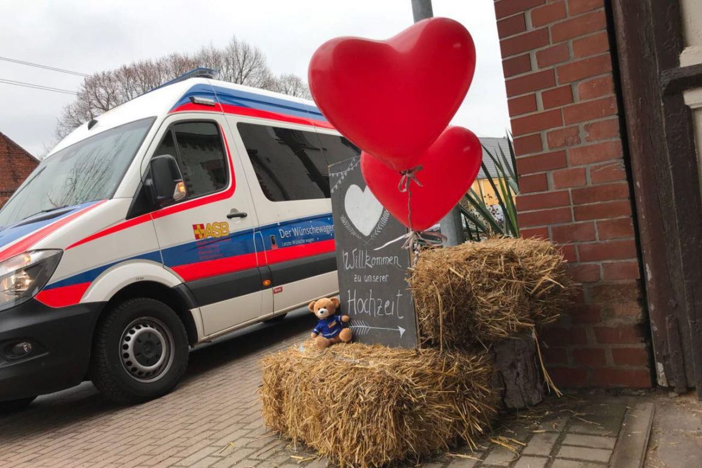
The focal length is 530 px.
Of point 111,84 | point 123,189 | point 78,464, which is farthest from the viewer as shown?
point 111,84

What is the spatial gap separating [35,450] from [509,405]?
10.6ft

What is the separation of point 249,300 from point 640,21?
159 inches

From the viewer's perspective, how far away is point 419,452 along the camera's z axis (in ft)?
7.97

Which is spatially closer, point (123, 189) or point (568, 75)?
point (568, 75)

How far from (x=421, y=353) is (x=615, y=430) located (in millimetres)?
937

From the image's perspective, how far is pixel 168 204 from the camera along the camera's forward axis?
4660 mm

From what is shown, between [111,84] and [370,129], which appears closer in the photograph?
[370,129]

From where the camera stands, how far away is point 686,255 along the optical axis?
246 cm

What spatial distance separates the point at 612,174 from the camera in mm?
2775

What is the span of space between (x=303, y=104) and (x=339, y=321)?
4411 mm

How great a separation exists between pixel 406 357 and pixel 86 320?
267cm

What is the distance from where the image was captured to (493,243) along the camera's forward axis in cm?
283

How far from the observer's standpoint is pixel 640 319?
9.04 feet

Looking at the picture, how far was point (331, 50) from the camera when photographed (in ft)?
7.00

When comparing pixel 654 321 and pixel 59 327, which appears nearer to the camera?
pixel 654 321

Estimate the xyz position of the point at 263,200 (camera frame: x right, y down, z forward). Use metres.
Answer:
(-0.92, -0.35, 5.61)

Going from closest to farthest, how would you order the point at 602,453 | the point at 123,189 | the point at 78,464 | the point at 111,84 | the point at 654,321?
the point at 602,453
the point at 654,321
the point at 78,464
the point at 123,189
the point at 111,84

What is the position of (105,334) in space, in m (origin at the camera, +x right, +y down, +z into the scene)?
(-1.90, 0.78, 4.14)

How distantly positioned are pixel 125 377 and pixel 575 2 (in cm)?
406

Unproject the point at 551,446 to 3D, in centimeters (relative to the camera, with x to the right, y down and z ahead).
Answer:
(89, 95, 239)

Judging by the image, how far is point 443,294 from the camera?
2.39 metres

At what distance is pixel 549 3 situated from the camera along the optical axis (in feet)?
9.48
